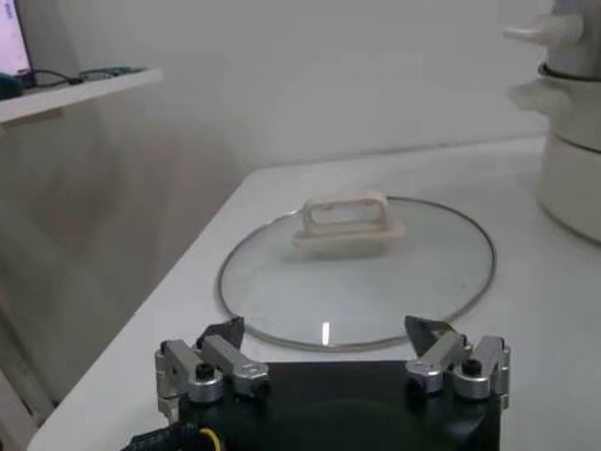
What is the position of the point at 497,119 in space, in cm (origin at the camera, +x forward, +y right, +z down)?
(67.7, 33.5, -17.9)

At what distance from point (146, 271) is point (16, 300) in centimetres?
41.6

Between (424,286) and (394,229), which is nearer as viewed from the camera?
(424,286)

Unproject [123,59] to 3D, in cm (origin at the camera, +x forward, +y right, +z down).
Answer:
(73.4, -32.3, -30.2)

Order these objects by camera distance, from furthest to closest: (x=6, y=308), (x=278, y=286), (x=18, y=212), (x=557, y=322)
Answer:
(x=6, y=308) → (x=18, y=212) → (x=278, y=286) → (x=557, y=322)

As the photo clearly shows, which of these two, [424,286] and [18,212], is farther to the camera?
[18,212]

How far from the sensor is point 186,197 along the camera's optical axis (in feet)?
2.751

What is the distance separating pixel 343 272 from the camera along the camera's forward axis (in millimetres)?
400

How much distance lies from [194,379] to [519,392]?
20.5 centimetres

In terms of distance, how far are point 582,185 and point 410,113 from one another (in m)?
0.375

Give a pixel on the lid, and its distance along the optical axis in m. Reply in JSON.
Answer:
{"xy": [356, 270], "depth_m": 0.400}

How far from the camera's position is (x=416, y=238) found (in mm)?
435

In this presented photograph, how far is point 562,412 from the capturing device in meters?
0.232

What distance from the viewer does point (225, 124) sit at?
75.7cm

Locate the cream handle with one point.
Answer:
[350,218]

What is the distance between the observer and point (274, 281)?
0.407 m

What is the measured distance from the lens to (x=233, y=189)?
815 millimetres

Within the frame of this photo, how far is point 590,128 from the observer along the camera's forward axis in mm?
340

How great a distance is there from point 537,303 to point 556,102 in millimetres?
184
